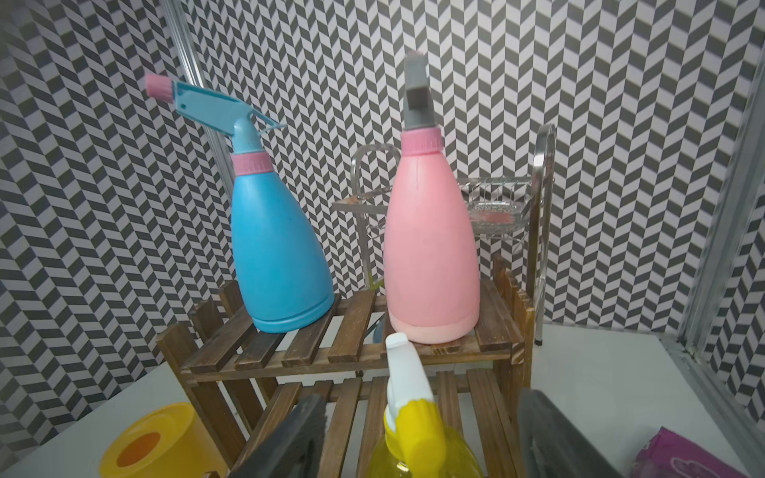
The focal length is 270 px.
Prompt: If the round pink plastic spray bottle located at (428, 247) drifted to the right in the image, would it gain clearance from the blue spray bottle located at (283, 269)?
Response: Yes

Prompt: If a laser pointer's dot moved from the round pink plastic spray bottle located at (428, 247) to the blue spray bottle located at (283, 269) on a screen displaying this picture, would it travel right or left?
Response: Left

